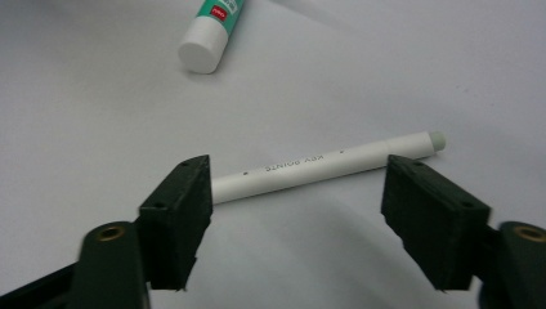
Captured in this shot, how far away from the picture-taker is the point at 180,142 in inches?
6.32

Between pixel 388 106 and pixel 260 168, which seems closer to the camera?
pixel 260 168

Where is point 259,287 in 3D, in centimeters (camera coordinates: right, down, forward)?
(-0.6, 5.7, 11.8)

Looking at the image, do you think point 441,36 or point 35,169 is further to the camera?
point 441,36

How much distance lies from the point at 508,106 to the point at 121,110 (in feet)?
0.752

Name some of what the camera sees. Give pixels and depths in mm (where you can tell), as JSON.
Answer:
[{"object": "counter", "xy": [97, 97], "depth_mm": 184}, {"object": "white cylindrical marker", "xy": [329, 165], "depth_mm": 138}, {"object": "green label", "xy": [220, 10]}]

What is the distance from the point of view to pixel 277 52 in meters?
0.193

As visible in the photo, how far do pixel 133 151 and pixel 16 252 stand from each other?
0.071 meters

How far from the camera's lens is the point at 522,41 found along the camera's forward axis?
0.181 metres

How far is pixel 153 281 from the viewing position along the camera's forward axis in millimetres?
69

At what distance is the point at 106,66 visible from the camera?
0.654ft

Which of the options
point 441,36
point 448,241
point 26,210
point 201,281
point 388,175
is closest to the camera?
point 448,241

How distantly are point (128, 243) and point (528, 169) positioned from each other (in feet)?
0.575

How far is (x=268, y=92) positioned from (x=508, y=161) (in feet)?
0.436

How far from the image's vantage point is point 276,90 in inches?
6.89

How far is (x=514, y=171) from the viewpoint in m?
0.136

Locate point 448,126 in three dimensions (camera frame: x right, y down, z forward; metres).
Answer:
(0.097, -0.015, 0.152)

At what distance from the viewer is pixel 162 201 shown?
67 mm
